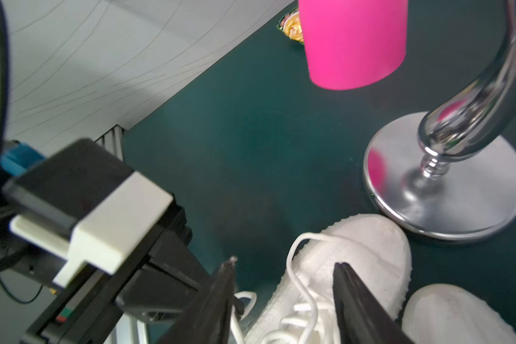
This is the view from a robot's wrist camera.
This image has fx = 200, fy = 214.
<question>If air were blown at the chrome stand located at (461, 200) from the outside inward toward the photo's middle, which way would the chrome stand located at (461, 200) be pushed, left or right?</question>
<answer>Left</answer>
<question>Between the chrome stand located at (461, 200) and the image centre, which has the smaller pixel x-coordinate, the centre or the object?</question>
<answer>The centre</answer>
